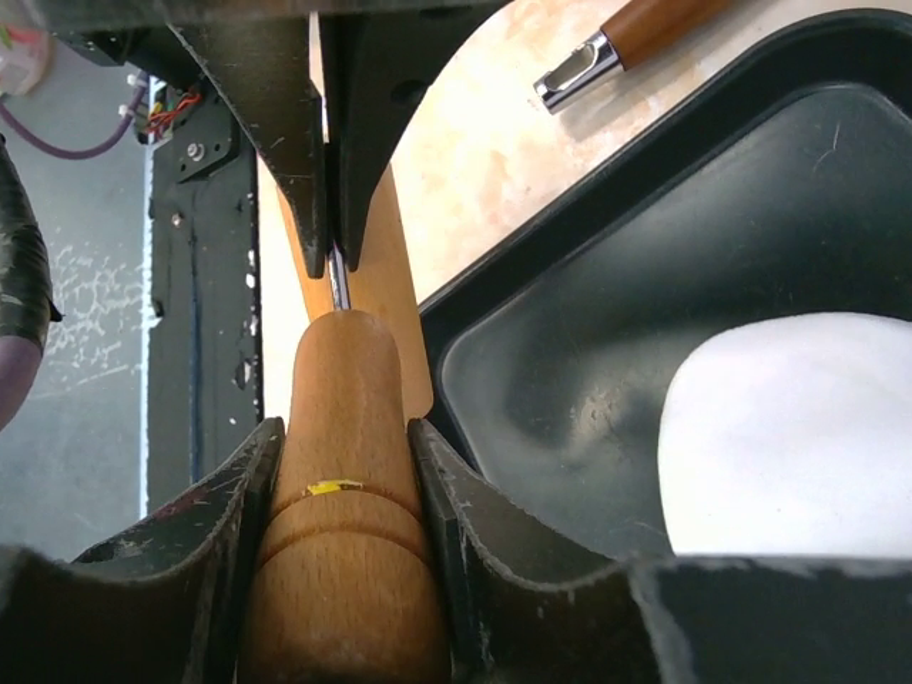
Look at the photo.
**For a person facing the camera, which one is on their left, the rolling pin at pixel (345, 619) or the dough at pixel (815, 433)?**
The dough

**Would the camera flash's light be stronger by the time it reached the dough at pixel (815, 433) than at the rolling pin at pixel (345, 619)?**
No

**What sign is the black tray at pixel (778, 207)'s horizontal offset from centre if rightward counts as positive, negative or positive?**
Positive

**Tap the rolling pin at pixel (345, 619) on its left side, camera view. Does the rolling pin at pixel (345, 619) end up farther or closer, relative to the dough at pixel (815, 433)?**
Closer

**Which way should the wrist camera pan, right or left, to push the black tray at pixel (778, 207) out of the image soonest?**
Left

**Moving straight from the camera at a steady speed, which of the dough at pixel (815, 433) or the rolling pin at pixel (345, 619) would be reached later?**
The dough

